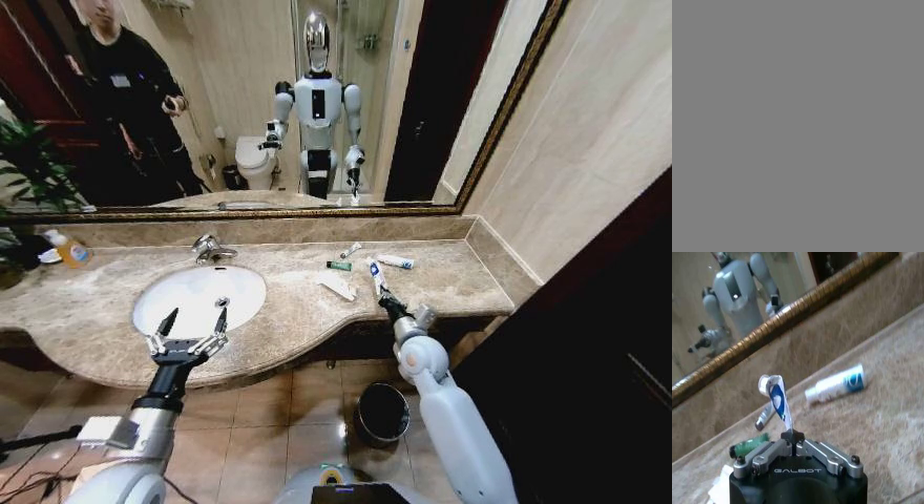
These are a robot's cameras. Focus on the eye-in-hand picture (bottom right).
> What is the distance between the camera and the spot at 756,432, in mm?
approx. 469 mm
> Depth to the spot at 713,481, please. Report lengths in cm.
approx. 39 cm
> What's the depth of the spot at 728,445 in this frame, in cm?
approx. 49 cm
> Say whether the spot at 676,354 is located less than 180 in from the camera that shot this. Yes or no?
yes
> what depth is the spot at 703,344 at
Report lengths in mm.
approx. 1030 mm
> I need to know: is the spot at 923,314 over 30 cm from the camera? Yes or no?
yes
